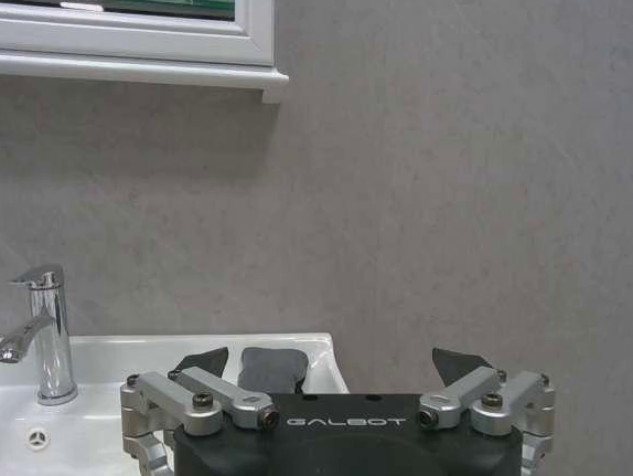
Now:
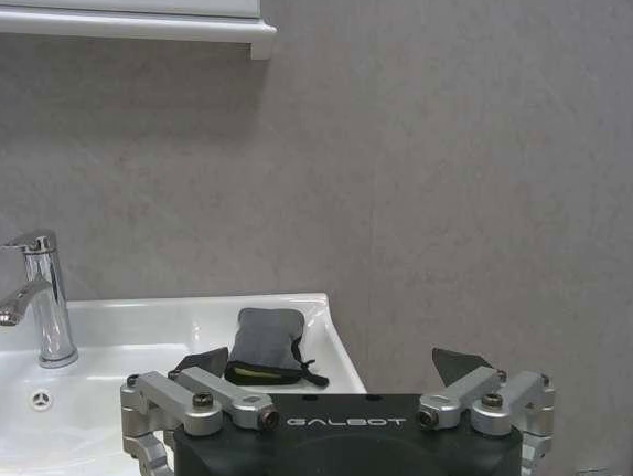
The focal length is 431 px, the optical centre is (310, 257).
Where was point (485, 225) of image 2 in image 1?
[490, 268]
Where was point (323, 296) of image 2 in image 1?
[327, 336]
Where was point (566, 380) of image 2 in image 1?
[572, 426]
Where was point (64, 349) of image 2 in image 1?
[64, 385]
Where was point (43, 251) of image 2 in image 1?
[49, 286]
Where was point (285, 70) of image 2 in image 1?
[294, 114]
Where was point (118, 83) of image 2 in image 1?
[132, 123]
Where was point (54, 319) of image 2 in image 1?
[55, 354]
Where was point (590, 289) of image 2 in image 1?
[595, 334]
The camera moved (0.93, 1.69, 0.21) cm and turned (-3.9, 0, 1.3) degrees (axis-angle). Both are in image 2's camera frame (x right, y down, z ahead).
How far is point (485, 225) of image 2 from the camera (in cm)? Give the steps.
In image 1: (490, 268)
Lens distortion: small
Without the rotation = (490, 268) rotated by (3.9, 0, -1.3) degrees = (490, 235)
Parallax in y = 235 - 225 = 10 px
Pixels from centre = 235 - 257 = -22 px
Depth = (focal length · move down - pixels from centre · move ahead) / parallax = (431 · 1.69 - (-22) · 0.21) / 10 = (728.39 - (-4.62)) / 10 = 733.01 / 10 = 73.3 cm
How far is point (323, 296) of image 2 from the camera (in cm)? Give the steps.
In image 1: (327, 336)
Lens distortion: small
Without the rotation = (327, 336) rotated by (3.9, 0, -1.3) degrees = (328, 306)
Parallax in y = 306 - 296 = 10 px
Pixels from centre = 306 - 257 = 49 px
Depth = (focal length · move down - pixels from centre · move ahead) / parallax = (431 · 1.69 - 49 · 0.21) / 10 = (728.39 - 10.29) / 10 = 718.1 / 10 = 71.8 cm
